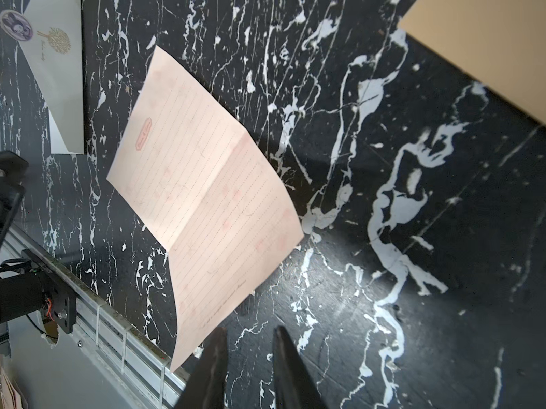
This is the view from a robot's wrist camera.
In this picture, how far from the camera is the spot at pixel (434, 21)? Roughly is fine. 0.12 meters
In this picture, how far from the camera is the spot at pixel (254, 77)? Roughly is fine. 0.17 meters
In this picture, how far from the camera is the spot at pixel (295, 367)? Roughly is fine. 0.07 meters
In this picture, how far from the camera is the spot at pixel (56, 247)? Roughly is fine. 0.35 meters
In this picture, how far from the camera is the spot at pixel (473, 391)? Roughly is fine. 0.13 meters
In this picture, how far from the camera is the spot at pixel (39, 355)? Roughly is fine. 0.42 meters
